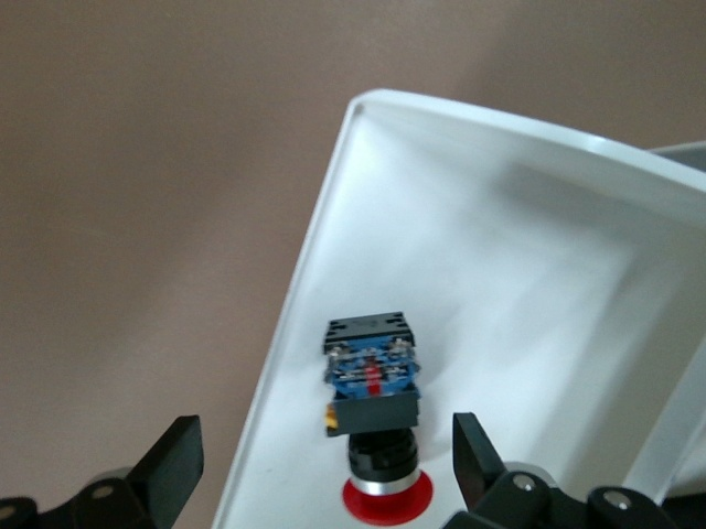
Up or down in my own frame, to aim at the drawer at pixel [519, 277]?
Shift up.
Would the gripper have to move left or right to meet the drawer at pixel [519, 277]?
Right, as far as I can tell.
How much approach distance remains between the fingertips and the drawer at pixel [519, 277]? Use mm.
About 60 mm, forward only.
